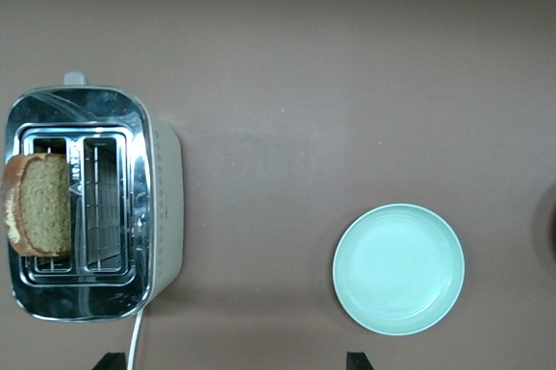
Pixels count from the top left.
Could a small leftward step, from the camera's view, help line the gripper up with the toaster?
yes
A card covers exactly one half of the image, right or left. Which half must it be if the toaster is hidden?
left
